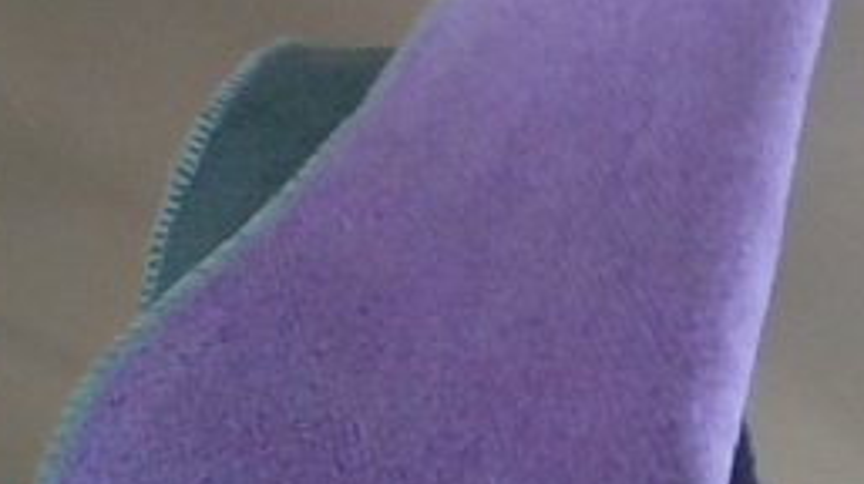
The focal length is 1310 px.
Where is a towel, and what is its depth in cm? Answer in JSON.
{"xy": [445, 331], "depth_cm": 16.7}
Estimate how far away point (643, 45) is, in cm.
18.5
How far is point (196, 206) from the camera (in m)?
0.214
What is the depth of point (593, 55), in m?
0.185
